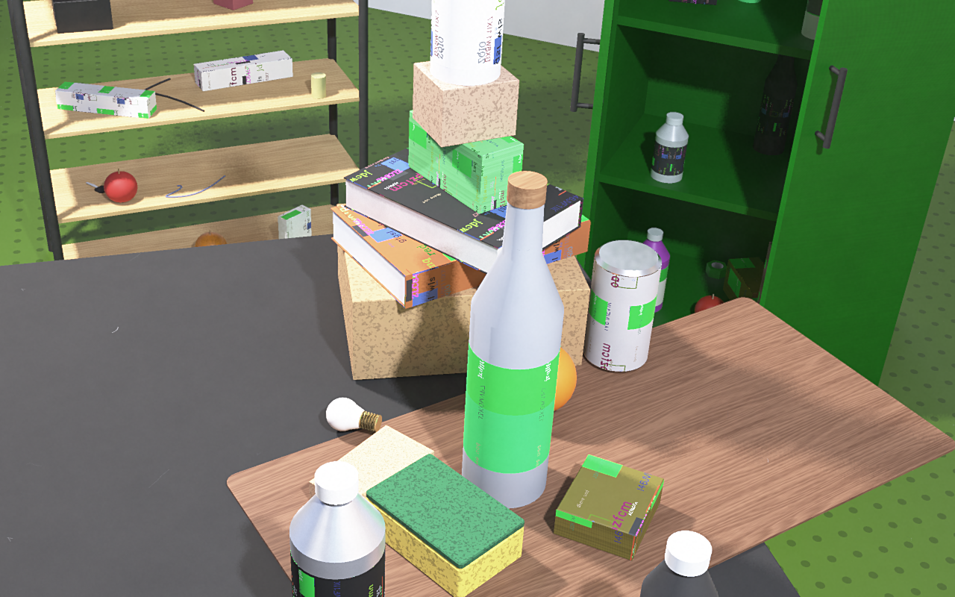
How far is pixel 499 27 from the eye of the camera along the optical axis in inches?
43.56

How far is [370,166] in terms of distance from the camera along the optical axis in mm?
1235

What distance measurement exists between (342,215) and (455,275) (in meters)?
0.141

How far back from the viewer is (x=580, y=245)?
48.84 inches

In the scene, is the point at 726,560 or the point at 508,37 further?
the point at 508,37

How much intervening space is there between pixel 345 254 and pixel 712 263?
147.3cm

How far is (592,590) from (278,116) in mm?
2350

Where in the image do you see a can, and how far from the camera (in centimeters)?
(621, 305), 118.4 centimeters

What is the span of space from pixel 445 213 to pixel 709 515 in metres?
0.370

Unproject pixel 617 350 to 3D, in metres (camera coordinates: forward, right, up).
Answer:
(1.213, 0.140, -0.052)

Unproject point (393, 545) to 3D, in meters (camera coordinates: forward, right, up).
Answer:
(1.006, -0.069, -0.205)

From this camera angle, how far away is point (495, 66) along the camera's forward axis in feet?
3.687

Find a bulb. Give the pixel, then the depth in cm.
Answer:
[351, 416], 111.8 cm

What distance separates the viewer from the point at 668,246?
2621 millimetres

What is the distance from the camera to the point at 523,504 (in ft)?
3.477

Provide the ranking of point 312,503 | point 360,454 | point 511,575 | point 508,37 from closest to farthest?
point 312,503
point 511,575
point 360,454
point 508,37

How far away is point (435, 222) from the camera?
115.4 cm

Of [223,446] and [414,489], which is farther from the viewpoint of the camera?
[223,446]

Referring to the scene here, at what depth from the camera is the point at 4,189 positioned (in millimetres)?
2748
